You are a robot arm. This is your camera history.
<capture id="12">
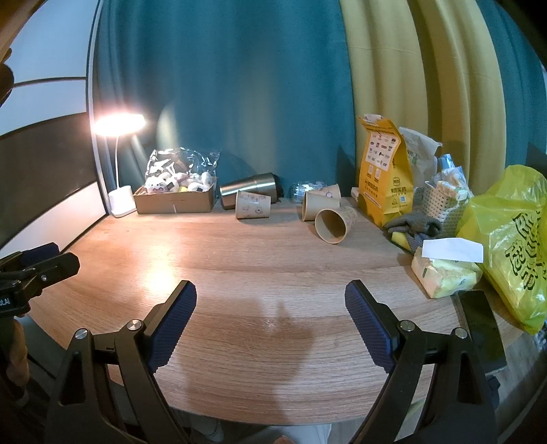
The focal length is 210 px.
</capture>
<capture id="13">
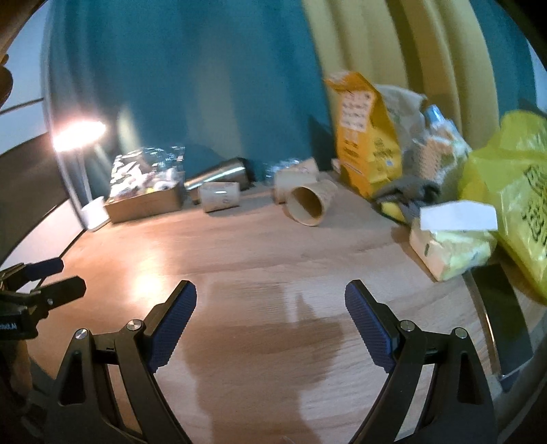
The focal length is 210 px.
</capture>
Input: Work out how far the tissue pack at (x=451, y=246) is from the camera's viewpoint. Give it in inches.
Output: 7.3
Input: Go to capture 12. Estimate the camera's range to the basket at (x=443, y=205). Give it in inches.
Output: 13.5
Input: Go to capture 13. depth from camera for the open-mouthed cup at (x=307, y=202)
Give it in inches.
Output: 15.5
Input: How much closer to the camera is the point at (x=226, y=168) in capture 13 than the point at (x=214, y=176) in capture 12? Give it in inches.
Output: 4.6
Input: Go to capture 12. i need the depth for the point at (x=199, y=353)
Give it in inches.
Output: 8.5
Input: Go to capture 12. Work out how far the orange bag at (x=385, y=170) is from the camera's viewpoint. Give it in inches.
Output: 16.2
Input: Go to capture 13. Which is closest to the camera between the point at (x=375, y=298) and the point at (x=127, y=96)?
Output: point at (x=375, y=298)
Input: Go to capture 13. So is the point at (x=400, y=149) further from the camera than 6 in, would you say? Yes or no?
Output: yes
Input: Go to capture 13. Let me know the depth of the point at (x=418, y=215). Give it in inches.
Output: 10.7
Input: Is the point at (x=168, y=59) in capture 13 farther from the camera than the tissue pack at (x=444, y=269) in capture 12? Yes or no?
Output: yes
